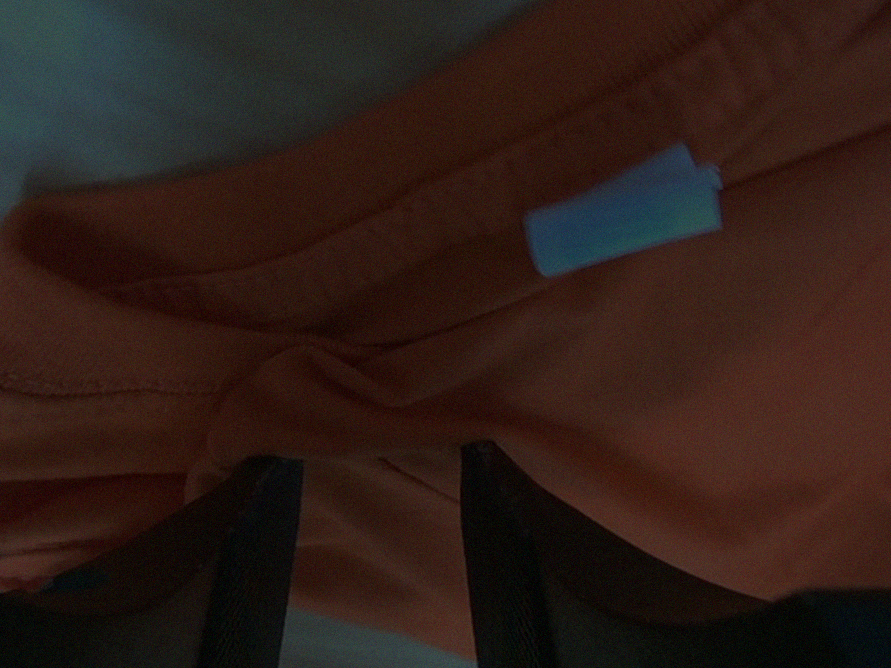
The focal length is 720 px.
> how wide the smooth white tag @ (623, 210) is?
12 mm
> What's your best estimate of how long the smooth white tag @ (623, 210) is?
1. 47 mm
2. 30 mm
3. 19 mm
2.
